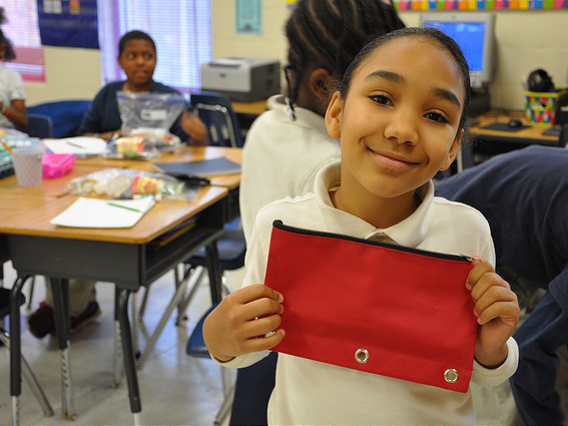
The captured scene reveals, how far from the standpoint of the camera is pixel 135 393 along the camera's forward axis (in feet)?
6.62

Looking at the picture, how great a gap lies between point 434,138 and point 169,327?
2441 mm

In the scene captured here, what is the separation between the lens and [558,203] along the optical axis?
1.46 meters

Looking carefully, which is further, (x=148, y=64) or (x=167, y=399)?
(x=148, y=64)

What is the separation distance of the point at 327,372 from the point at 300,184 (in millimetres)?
487

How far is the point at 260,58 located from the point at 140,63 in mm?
1755

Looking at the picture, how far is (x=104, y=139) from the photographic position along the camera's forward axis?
3100 millimetres

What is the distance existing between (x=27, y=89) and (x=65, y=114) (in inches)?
50.9

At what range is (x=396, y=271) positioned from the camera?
87 centimetres

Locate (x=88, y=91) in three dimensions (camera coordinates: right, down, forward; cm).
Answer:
(-175, -109, 584)

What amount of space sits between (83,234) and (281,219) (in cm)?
102

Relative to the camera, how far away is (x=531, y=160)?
1561mm

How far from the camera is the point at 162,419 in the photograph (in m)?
2.37

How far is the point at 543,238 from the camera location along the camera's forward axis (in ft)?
4.93

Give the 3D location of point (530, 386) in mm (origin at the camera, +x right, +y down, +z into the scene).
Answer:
(548, 386, 1434)

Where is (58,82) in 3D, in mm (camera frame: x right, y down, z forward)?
(-2046, -1182, 5903)

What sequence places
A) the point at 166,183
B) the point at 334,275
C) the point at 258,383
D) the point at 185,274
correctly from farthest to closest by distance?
1. the point at 185,274
2. the point at 166,183
3. the point at 258,383
4. the point at 334,275

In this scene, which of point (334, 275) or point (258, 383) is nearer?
point (334, 275)

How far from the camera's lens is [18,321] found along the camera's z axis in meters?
2.05

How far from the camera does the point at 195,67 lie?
548cm

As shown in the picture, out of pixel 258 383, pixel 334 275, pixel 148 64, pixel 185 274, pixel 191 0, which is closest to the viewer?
pixel 334 275

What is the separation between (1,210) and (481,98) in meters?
3.10

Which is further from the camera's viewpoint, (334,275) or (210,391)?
(210,391)
